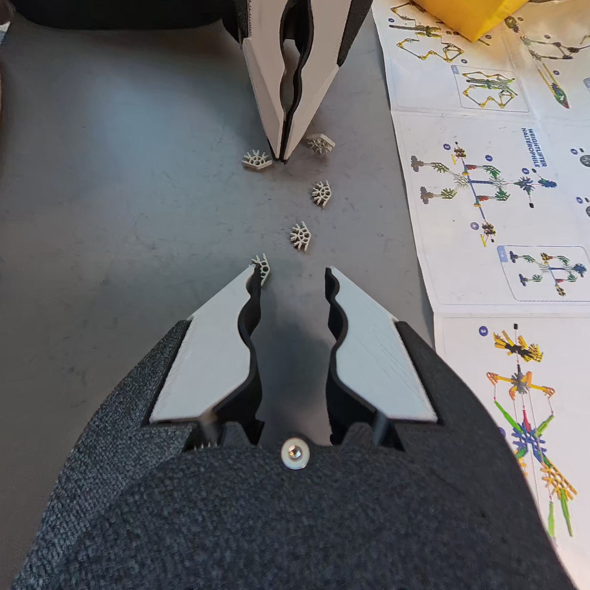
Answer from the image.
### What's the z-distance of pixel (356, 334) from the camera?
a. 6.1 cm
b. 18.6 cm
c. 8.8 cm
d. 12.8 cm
c

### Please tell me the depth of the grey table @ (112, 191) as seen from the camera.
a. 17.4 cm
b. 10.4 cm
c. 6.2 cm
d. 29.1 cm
a

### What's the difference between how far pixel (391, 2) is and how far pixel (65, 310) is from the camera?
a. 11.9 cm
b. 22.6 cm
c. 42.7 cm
a

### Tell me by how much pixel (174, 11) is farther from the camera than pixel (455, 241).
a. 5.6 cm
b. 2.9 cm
b

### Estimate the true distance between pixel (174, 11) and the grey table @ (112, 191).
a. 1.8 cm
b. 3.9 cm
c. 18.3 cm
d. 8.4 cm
c

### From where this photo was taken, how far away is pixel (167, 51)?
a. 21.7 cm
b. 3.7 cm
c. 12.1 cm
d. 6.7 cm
a

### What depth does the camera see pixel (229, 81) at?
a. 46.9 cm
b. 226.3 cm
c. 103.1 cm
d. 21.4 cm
d

